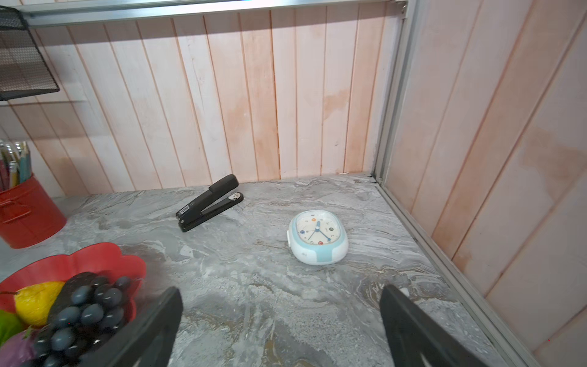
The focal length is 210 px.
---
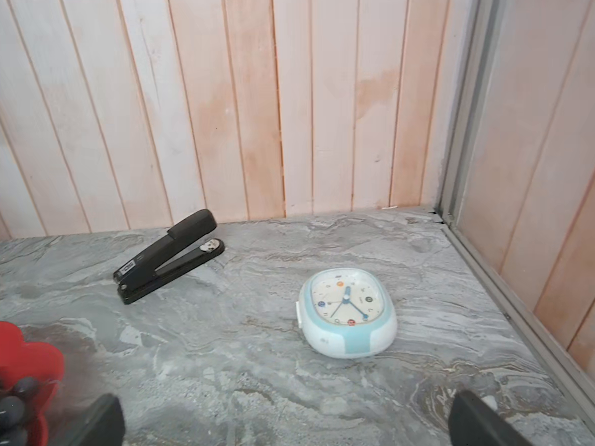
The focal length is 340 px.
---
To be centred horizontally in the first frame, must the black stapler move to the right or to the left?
Right
